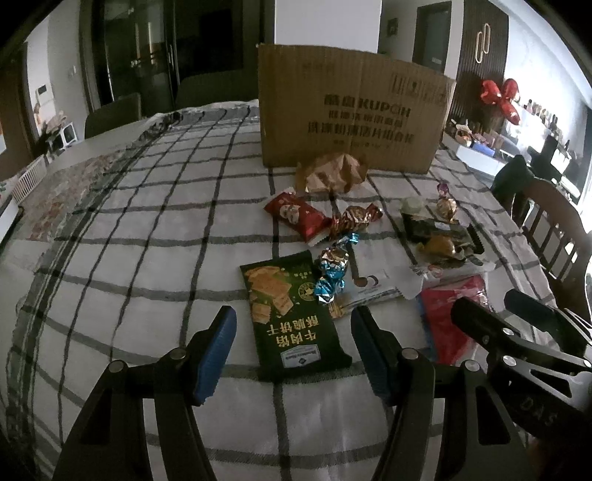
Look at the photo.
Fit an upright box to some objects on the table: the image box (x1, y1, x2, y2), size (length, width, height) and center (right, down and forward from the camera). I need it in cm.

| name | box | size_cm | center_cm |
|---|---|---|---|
| red snack packet | [264, 189, 332, 245] | [5.4, 2.6, 1.7] | [0.2, -1.8, 18.6] |

